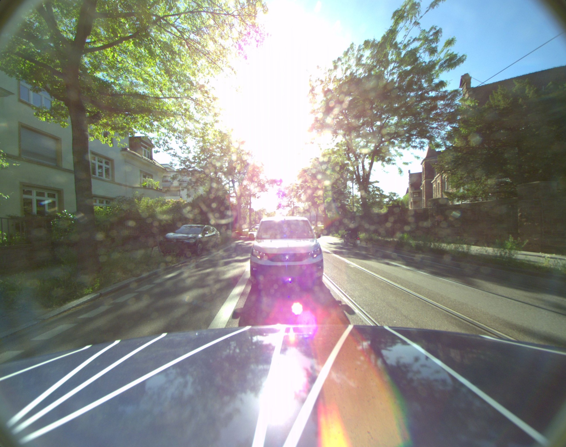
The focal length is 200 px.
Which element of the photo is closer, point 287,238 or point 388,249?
point 287,238

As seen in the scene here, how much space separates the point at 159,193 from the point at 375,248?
21.0 metres

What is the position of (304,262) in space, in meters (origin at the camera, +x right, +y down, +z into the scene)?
(0.43, 0.79, 4.28)

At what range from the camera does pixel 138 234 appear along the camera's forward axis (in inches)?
487

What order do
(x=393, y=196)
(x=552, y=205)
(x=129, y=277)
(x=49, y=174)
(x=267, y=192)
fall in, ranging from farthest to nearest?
(x=393, y=196), (x=267, y=192), (x=49, y=174), (x=552, y=205), (x=129, y=277)

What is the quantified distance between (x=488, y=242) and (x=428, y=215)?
13.5ft

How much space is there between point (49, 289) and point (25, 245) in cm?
420

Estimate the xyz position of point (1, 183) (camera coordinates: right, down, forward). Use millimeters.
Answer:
(-13790, -2040, 9710)

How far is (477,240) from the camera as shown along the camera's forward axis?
10172 mm

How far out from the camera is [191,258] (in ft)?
33.6

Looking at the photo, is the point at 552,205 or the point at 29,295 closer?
the point at 29,295

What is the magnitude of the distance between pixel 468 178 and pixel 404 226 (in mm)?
5261

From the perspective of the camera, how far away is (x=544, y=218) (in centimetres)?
763

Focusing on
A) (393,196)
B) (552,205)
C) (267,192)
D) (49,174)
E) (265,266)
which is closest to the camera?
(265,266)

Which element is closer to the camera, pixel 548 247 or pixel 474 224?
pixel 548 247

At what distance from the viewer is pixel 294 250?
4.63m

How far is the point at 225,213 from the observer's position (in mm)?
30204

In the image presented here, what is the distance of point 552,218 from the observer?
742 centimetres

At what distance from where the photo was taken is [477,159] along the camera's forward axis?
46.9ft

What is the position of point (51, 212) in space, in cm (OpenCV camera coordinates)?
(-1411, -81, 1207)

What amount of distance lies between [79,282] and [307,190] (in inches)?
1599

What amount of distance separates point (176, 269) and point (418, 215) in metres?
15.6

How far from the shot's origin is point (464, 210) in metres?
10.9
